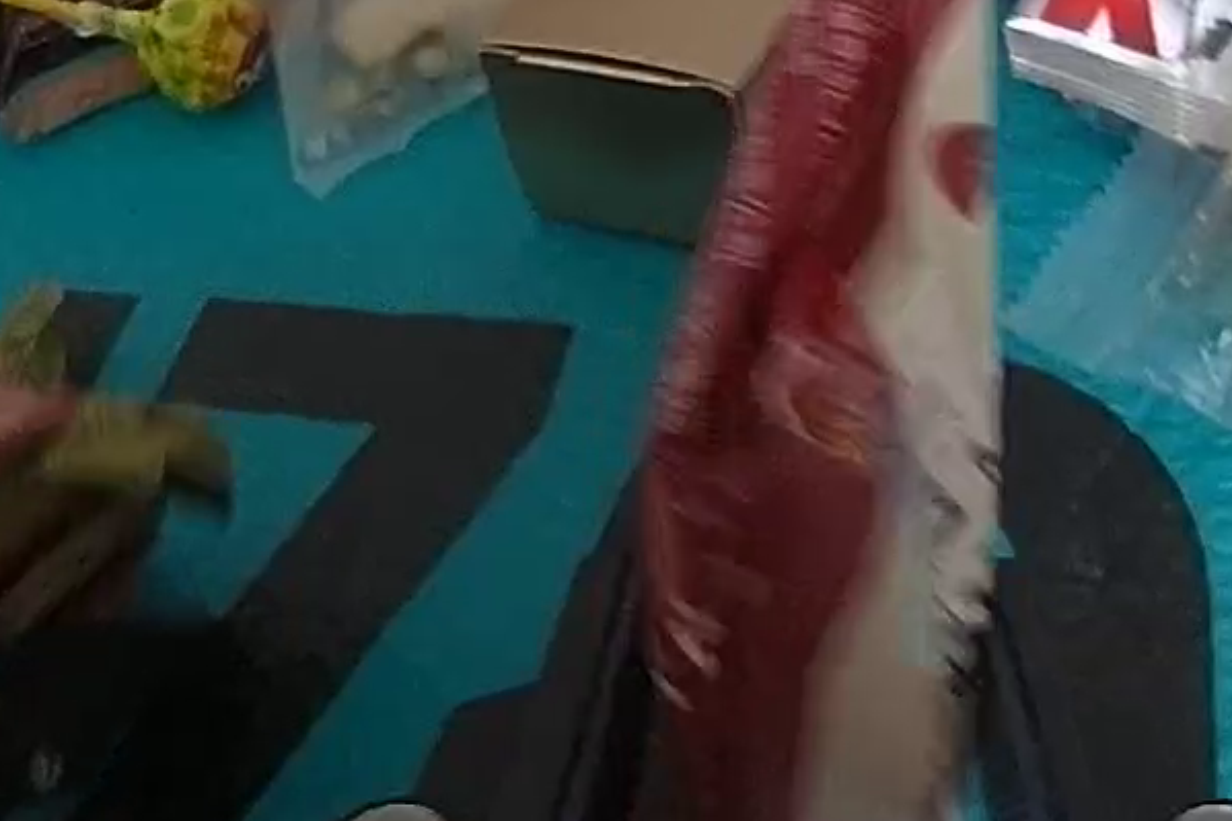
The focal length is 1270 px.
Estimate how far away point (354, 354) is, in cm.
19.7
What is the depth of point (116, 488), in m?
0.13
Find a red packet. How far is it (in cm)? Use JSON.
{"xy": [836, 299], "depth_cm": 10.1}
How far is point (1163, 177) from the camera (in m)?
0.18
